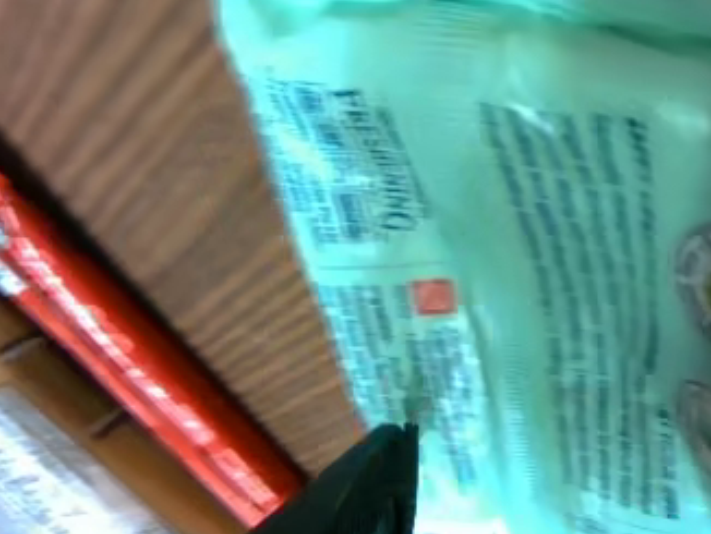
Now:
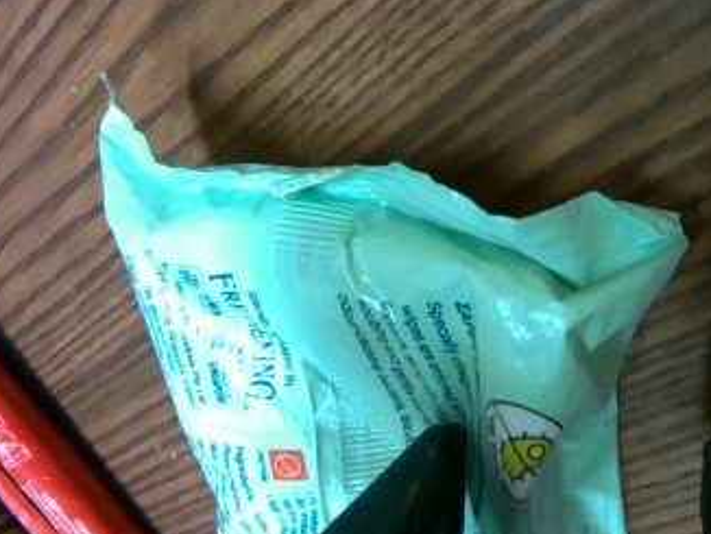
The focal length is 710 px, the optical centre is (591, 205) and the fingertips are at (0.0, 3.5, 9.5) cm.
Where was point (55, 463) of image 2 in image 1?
[153, 351]
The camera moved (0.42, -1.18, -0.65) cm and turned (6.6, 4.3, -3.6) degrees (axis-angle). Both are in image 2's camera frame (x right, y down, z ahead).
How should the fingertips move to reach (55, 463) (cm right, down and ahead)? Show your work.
Same point in image 1: (153, 351)
Lens distortion: small
With the camera's turn undone = (153, 351) rotated by (-6.6, -4.3, 3.6) degrees = (49, 417)
Shift in y = 417 - 463 = -46 px
Pixels from centre = 417 - 205 = 212 px
Depth = (focal length * move down - pixels from centre * move ahead) / shift = (710 * (-1.18) - 212 * (-0.65)) / (-46) = (-837.8 - (-137.8)) / (-46) = -700 / (-46) = 15.2 cm
Right of the camera = (x - centre x) * depth / focal length = (55 - 591) * 15.2 / 710 = -11.5 cm
Down from the camera = (y - centre y) * depth / focal length = (463 - 205) * 15.2 / 710 = 5.5 cm
Offset = (right, down, depth) - fingertips = (-11.5, 5.5, 15.2) - (0.0, 3.5, 9.5) = (-11.5, 2.0, 5.7) cm
Would the fingertips close on that exact spot? no
